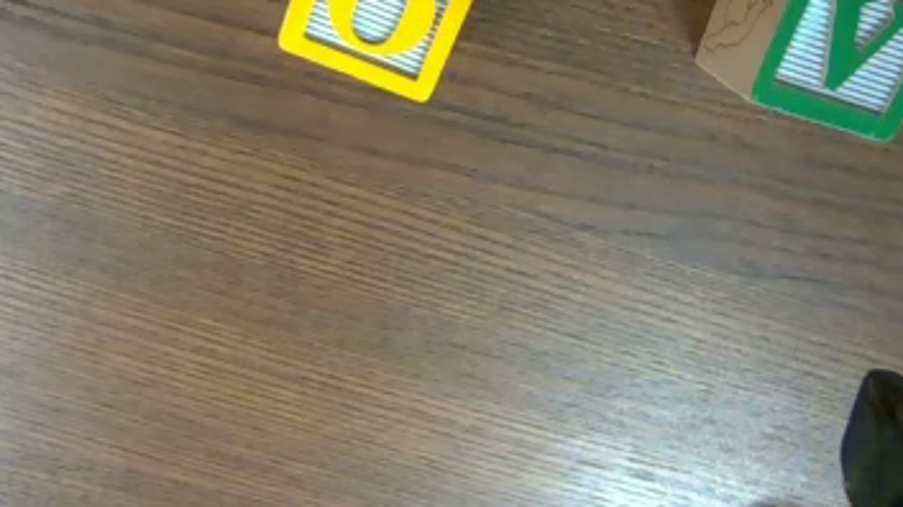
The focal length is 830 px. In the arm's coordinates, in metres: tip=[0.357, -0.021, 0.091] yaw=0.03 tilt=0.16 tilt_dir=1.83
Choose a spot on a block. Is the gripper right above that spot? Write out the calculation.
Block: at (830, 26)
Where the gripper would land: (396, 164)
Gap right in the image ≈ 0.077 m
Gap up in the image ≈ 0.039 m
Image right, in the arm's axes = (cos(yaw), sin(yaw)) = (cos(0.03), sin(0.03)) = (1.000, 0.030)
Image up, in the arm's axes = (-sin(yaw), cos(yaw)) = (-0.030, 1.000)
Move = gap right · image right + gap up · image up = 0.077 · (1.000, 0.030) + 0.039 · (-0.030, 1.000) = (0.076, 0.041) m
Target = tip + move = (0.357, -0.021) + (0.076, 0.041) = (0.433, 0.020) m
Distance to move = √(0.076² + 0.041²) = 0.086 m
Lined up (within 0.02 m)? 0.086 ≥ 0.02, so no
